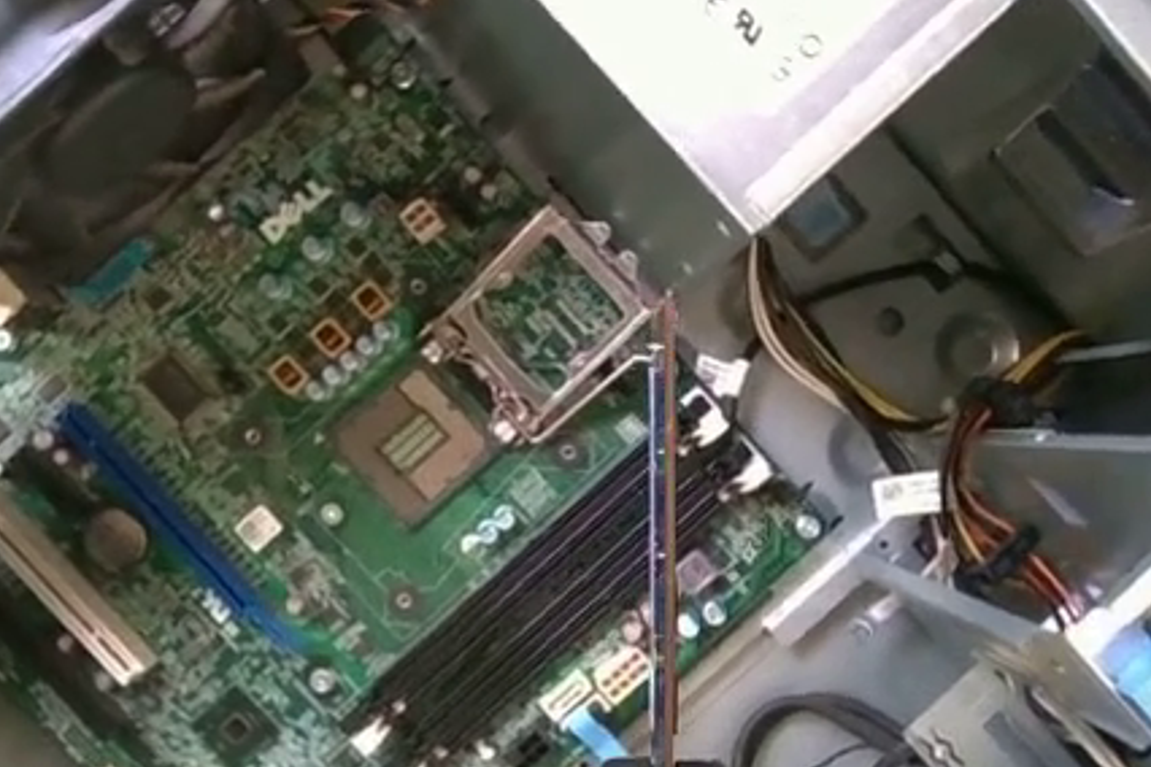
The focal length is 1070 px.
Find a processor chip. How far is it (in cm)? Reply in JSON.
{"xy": [412, 441], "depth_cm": 35.8}
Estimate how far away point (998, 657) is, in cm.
29.3
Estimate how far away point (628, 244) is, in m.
0.333
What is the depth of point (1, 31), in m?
0.214
